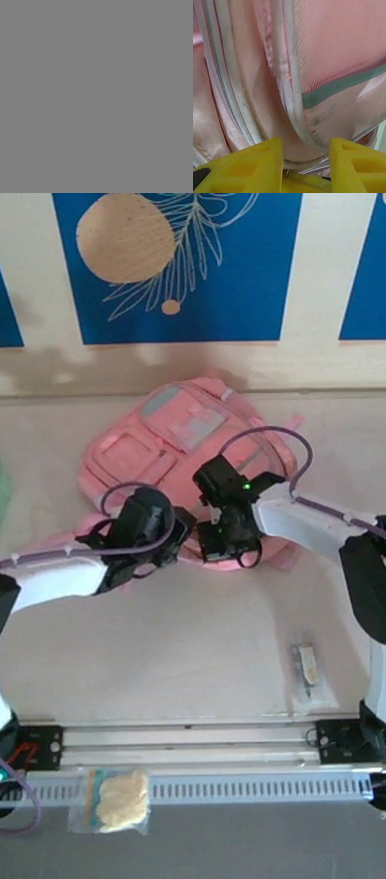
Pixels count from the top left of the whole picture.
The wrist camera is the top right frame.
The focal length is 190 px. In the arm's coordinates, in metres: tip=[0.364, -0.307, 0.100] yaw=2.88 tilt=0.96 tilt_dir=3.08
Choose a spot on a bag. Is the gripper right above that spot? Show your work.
Bag: at (350, 33)
Where the gripper would land: (275, 133)
Gap right in the picture ~ 0.050 m
Gap up in the picture ~ 0.052 m
Picture right, in the arm's axes = (cos(yaw), sin(yaw)) = (cos(2.88), sin(2.88)) = (-0.966, 0.259)
Picture up, in the arm's axes = (-sin(yaw), cos(yaw)) = (-0.259, -0.966)
Move = gap right * picture right + gap up * picture up = 0.050 * (-0.966, 0.259) + 0.052 * (-0.259, -0.966) = (-0.062, -0.037) m
Goal = tip + move = (0.364, -0.307) + (-0.062, -0.037) = (0.302, -0.344) m
Length of the move = sqrt((-0.062)**2 + (-0.037)**2) = 0.072 m
Lined up (within 0.02 m)? 0.072 >= 0.02, so no
